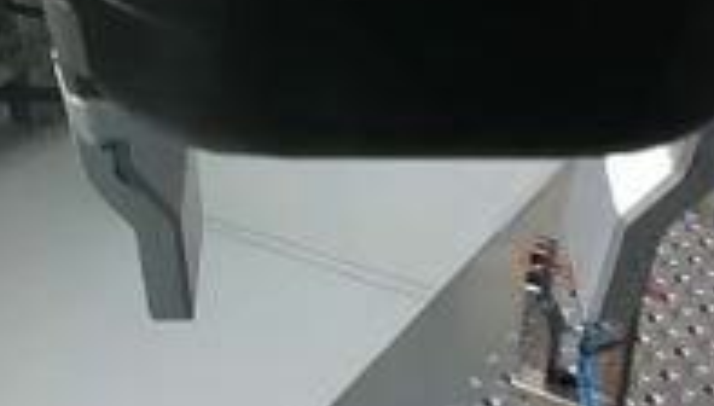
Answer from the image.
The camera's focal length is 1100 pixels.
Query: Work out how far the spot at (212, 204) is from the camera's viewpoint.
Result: 1.88 m
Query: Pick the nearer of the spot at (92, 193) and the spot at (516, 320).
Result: The spot at (516, 320)
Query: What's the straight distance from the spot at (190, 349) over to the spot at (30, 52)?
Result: 0.83 m
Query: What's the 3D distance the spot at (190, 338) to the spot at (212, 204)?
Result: 0.30 m
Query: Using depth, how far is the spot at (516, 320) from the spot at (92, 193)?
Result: 1.59 m
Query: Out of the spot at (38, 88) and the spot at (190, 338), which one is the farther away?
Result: The spot at (38, 88)
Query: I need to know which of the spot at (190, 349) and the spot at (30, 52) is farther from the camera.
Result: The spot at (30, 52)
